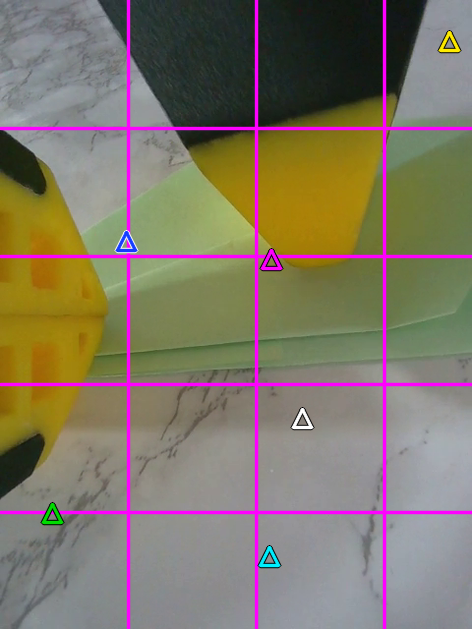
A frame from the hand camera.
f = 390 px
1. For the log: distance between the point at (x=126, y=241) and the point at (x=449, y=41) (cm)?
17.8
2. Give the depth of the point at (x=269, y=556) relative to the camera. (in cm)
6.5
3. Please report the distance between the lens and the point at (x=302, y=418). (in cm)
7.8
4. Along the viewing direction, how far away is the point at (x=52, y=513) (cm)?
7.1
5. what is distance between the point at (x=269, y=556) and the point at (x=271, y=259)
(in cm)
6.6
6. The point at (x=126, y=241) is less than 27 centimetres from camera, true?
yes
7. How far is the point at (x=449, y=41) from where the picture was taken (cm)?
17.6
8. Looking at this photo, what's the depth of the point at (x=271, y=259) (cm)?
10.1
